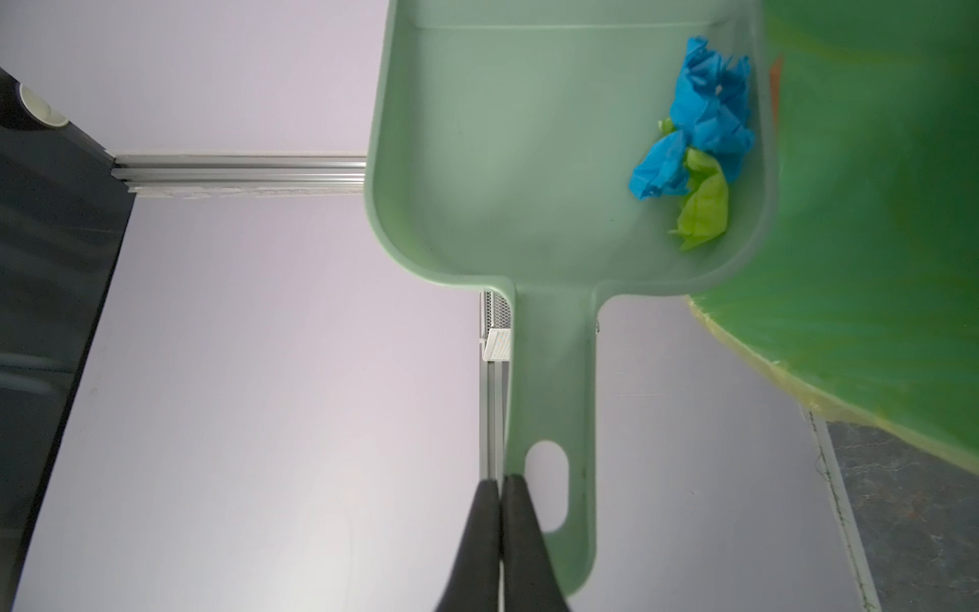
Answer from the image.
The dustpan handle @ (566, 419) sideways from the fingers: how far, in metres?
0.020 metres right
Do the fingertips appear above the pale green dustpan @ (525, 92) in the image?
no
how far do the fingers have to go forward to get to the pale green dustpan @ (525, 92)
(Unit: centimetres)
11.3 centimetres
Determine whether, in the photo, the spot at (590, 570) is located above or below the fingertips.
below
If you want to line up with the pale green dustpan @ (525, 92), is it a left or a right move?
right
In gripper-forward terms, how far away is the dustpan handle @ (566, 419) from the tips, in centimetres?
0.9 centimetres
